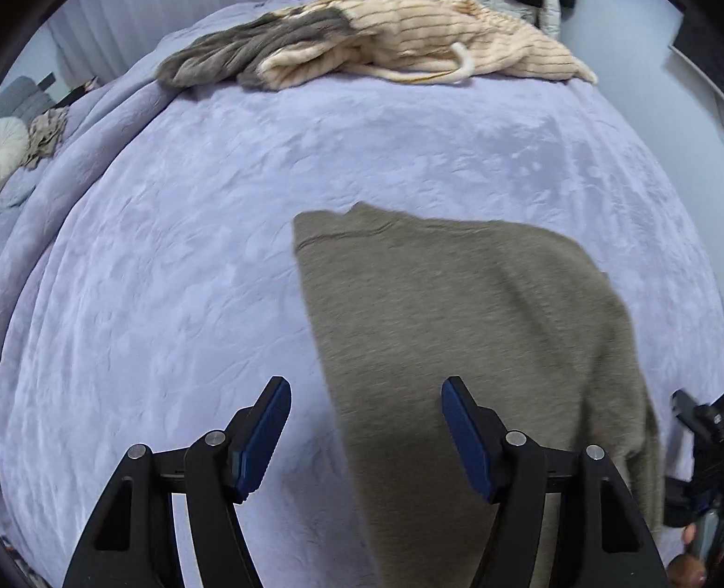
The bed at 176,269 closer than 10 cm to the lens? Answer: no
How far away from the viewer does the grey garment at 456,337 sit, in cm? Answer: approx. 16.1 cm
If I'm looking through this camera, how far away is pixel 175,406, in cm? Answer: approx. 16.0 cm
